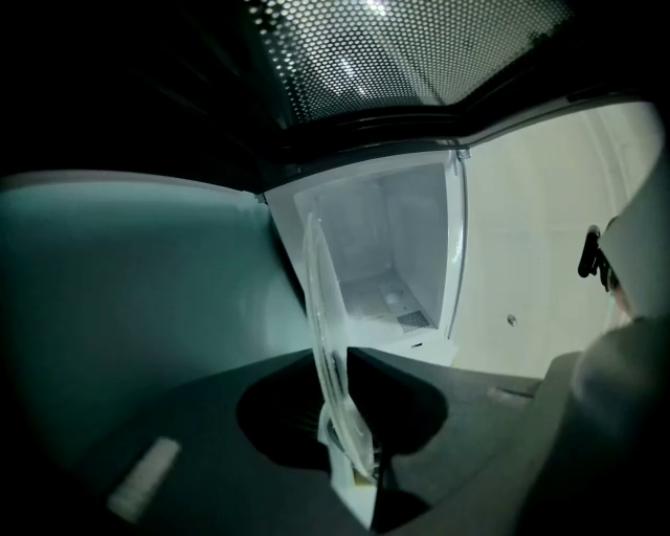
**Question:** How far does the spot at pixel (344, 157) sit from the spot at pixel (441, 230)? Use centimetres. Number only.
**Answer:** 16.1

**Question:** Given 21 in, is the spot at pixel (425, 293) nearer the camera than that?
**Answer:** Yes

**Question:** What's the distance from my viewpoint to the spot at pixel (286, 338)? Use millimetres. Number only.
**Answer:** 162

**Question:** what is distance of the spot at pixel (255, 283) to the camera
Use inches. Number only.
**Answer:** 5.4

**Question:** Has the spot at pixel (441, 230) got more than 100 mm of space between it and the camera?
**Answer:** Yes

